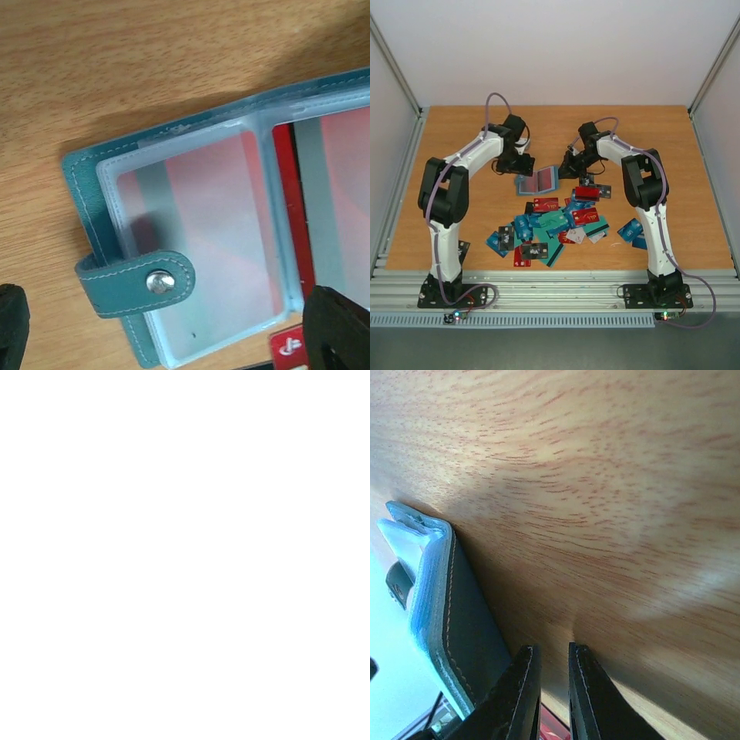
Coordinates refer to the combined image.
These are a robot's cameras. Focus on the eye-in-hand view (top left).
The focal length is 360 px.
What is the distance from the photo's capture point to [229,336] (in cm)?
15.2

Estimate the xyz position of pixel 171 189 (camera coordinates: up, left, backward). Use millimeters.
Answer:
(-2, 5, -127)

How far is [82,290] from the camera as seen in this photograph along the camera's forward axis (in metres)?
0.147

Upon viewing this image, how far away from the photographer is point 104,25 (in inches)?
4.72

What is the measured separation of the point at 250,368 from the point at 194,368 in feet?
0.095

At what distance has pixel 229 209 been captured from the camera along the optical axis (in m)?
0.136

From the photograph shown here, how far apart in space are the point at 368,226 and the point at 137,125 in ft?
0.304

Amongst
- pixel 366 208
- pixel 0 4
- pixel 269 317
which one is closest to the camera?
pixel 0 4

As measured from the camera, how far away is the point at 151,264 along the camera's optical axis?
11.8 centimetres

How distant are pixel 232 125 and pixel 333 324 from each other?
0.073 metres

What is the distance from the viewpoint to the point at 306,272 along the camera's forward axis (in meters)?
0.151

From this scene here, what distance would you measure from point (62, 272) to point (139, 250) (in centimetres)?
3.7

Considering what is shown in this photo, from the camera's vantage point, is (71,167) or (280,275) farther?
(280,275)

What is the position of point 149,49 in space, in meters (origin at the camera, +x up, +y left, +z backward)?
(0.048, 0.013, -0.125)

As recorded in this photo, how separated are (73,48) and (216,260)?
0.093 meters

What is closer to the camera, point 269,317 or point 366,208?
point 366,208

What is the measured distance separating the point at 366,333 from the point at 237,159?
0.074m

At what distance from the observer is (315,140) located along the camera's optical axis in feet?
0.424

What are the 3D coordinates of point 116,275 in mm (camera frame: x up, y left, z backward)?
(-31, 23, -121)

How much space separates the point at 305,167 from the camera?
13.4cm

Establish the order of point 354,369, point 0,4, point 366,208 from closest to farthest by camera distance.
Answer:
point 354,369
point 0,4
point 366,208

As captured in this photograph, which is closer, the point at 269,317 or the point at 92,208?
the point at 92,208

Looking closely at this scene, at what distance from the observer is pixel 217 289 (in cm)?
14.3
